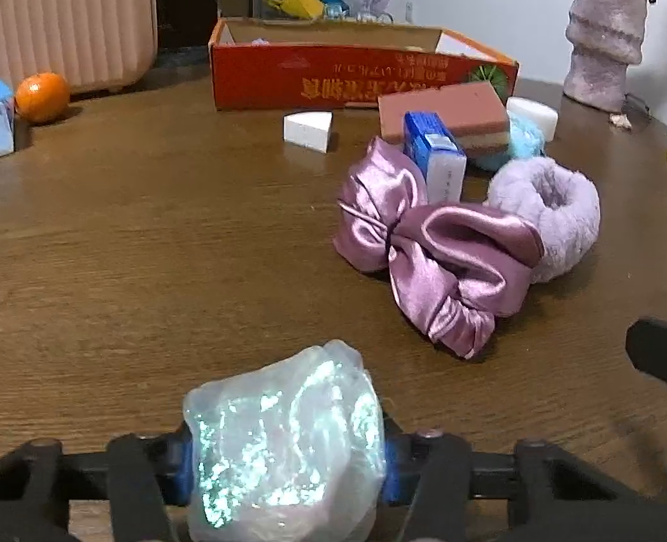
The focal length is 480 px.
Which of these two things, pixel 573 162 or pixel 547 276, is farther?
pixel 573 162

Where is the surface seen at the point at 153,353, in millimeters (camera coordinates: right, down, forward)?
(-78, 36, 194)

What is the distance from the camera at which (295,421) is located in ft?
0.367

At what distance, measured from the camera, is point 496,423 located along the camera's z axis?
179 millimetres

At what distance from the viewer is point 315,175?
1.118 ft

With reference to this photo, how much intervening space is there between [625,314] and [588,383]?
0.073 metres

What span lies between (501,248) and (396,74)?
312 mm

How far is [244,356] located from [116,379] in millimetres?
56

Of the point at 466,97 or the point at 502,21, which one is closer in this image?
the point at 466,97

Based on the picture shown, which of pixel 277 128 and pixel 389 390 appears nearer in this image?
pixel 389 390

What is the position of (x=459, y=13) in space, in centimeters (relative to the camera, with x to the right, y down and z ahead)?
(44.9, -89.0, 143.8)

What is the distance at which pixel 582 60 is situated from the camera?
0.643m

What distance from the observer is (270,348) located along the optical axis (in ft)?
0.670

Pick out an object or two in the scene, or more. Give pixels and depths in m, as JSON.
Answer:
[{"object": "brown table", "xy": [102, 286], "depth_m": 0.227}]

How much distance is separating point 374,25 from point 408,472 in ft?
2.150

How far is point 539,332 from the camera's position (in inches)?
8.85

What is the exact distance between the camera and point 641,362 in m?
0.139

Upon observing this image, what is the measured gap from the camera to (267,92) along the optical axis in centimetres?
44.4
